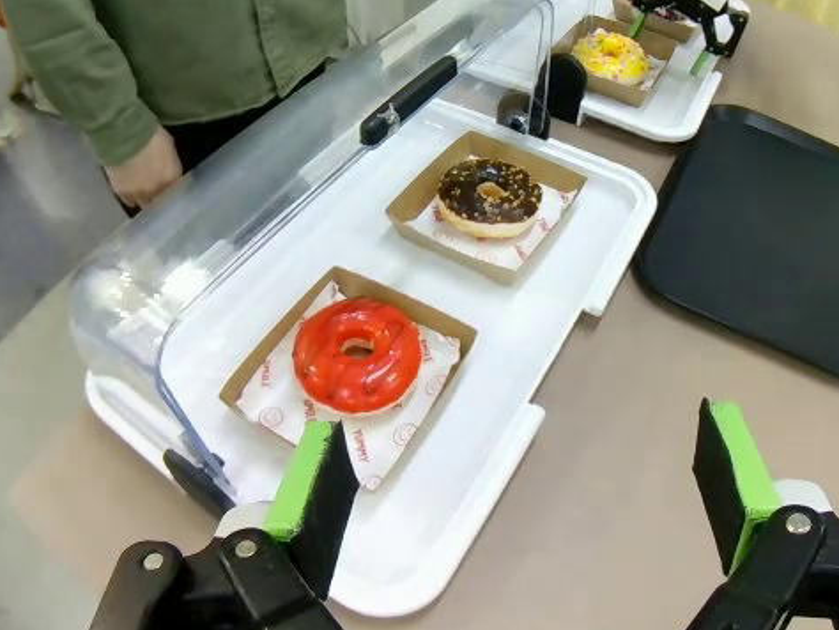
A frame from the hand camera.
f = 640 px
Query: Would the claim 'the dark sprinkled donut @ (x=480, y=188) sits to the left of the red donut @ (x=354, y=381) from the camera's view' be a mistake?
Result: yes
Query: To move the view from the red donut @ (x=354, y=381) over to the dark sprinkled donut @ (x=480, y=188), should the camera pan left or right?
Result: right
